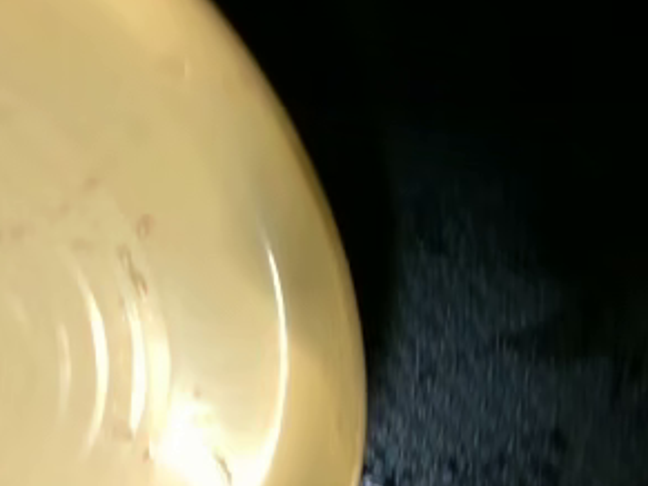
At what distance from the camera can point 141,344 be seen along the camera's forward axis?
0.420 feet

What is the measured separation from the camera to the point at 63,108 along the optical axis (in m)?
0.117

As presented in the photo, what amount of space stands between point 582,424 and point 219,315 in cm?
6.8

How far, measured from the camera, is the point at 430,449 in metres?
0.132

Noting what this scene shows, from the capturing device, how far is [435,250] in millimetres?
122

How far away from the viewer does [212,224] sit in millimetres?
121

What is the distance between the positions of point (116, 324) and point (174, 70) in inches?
1.78

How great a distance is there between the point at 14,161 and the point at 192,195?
3.0 cm

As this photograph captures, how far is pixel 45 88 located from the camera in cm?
11.7

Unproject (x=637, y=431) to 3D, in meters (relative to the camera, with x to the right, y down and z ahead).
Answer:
(0.056, 0.034, 0.127)

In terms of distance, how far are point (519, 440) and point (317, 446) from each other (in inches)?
1.46

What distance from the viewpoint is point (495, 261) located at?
12.2 centimetres

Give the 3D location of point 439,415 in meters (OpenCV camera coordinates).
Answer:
(0.021, 0.032, 0.130)

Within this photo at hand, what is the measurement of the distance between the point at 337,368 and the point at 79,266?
0.048m

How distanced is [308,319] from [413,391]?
0.077 feet

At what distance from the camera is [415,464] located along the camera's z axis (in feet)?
0.438

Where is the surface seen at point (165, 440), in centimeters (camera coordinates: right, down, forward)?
(-2.9, 3.7, 13.2)

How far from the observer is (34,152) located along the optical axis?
120mm
